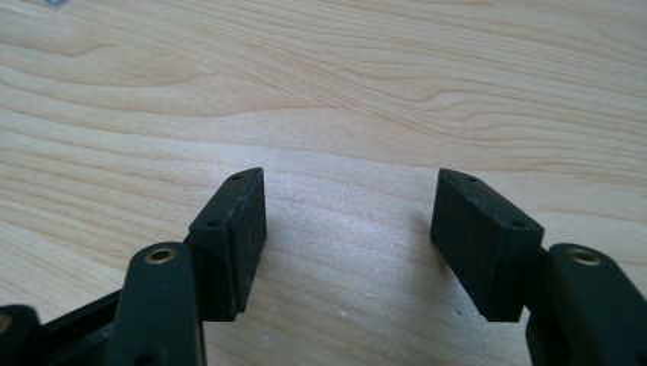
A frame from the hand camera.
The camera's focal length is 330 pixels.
what is distance of the surface at (x=325, y=78) to the camera
Answer in centimetres. A rough figure will do. Format: JSON
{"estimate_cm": 14}
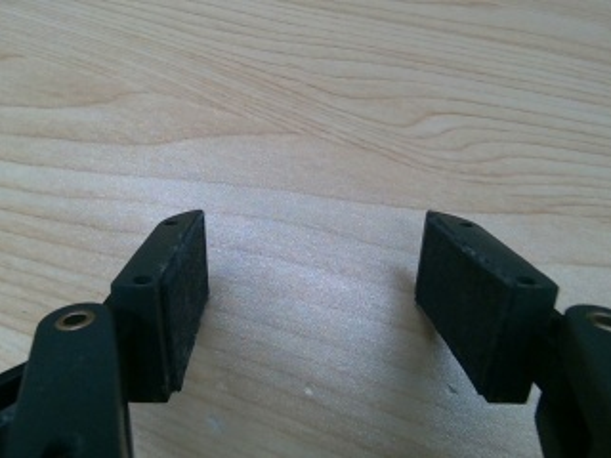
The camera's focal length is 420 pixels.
what is distance of the surface at (x=220, y=260) to the camera
Answer in centimetres. A rough figure will do. Format: JSON
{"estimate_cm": 11}
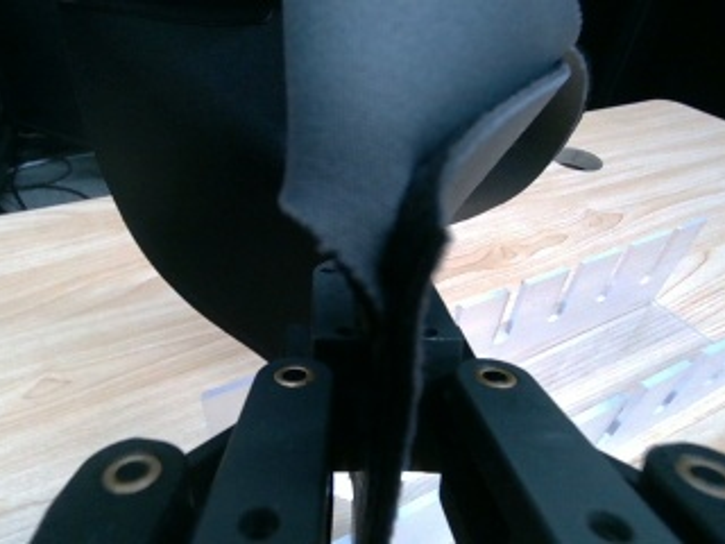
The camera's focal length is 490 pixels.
what is distance of the surface at (x=44, y=302) to the camera
Answer in centimetres. A rough figure will do. Format: JSON
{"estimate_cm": 34}
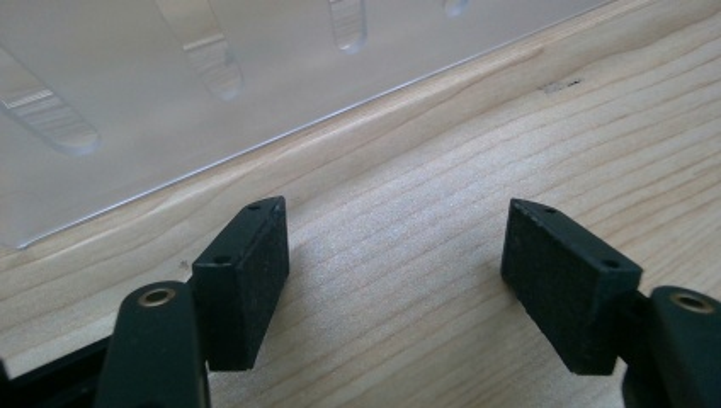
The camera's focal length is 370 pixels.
what is distance of the surface at (x=128, y=284) to the camera
Answer in centimetres. A rough figure will do. Format: JSON
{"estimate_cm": 13}
